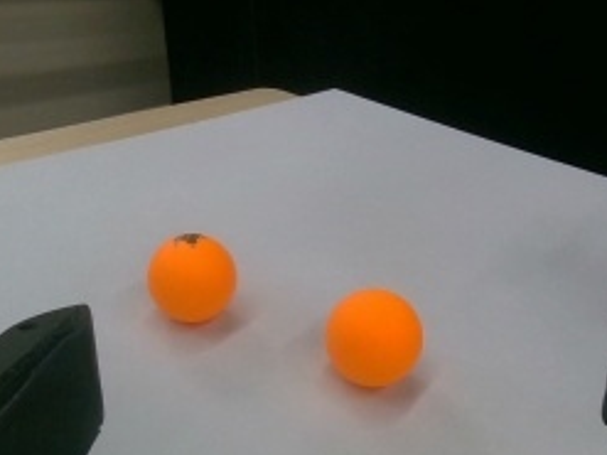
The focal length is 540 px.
Would the orange ball at (190, 276) make it through a 3 inches-wide passage? Reply YES or NO. Answer: YES.
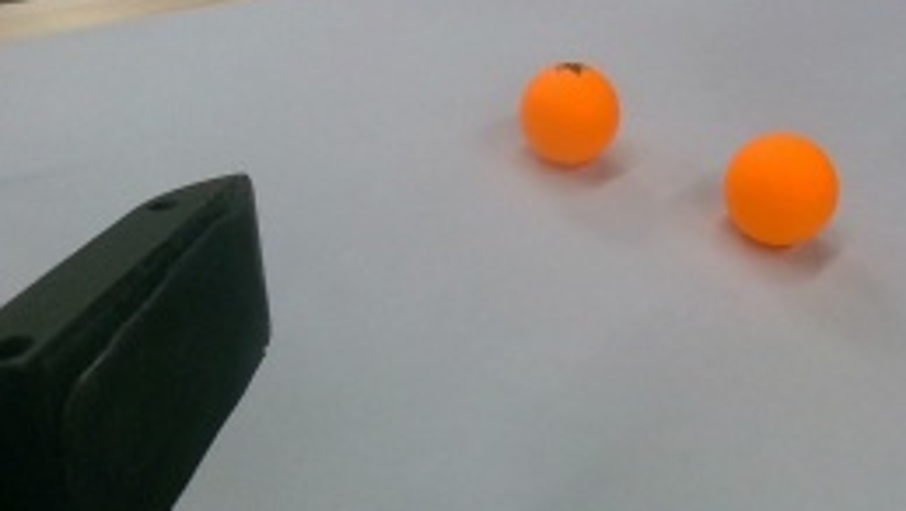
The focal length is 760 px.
Would the small orange ball at (568, 103) make it through a 0.7 inches-wide passage? Reply YES or NO. Answer: NO.
